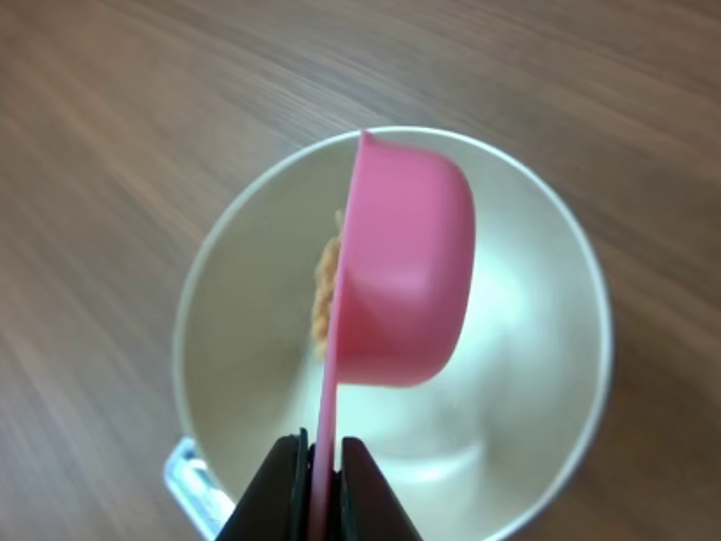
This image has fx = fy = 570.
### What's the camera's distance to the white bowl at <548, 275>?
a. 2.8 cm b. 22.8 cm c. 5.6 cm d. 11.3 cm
b

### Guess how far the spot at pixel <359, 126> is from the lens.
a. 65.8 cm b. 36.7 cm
b

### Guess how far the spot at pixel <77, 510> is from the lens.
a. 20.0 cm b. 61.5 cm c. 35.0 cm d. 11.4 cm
c

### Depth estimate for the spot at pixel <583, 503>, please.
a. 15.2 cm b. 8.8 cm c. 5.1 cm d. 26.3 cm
d

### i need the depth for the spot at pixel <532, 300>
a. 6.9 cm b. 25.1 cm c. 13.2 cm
b

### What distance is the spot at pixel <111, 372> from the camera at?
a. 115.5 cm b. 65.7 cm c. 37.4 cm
c

